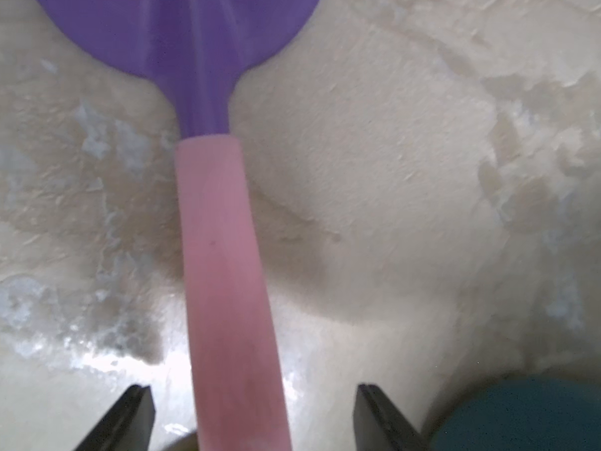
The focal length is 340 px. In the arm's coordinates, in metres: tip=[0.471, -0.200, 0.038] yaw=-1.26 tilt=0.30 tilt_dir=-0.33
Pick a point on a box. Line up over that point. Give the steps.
Box: at (570, 444)
Where the gripper would land: (255, 401)
Gap right in the picture ≈ 0.085 m
Gap up in the picture ≈ -0.010 m
Picture right, in the arm's axes = (cos(yaw), sin(yaw)) = (cos(-1.26), sin(-1.26)) = (0.306, -0.952)
Picture up, in the arm's axes = (-sin(yaw), cos(yaw)) = (0.952, 0.306)
Move = gap right × picture right + gap up × picture up = 0.085 × (0.306, -0.952) + (-0.010) × (0.952, 0.306) = (0.016, -0.084) m
New position = tip + move = (0.471, -0.200) + (0.016, -0.084) = (0.487, -0.284) m
Length of the move = √(0.016² + (-0.084)²) = 0.086 m
Lined up already (within 0.02 m)? 0.086 ≥ 0.02, so no
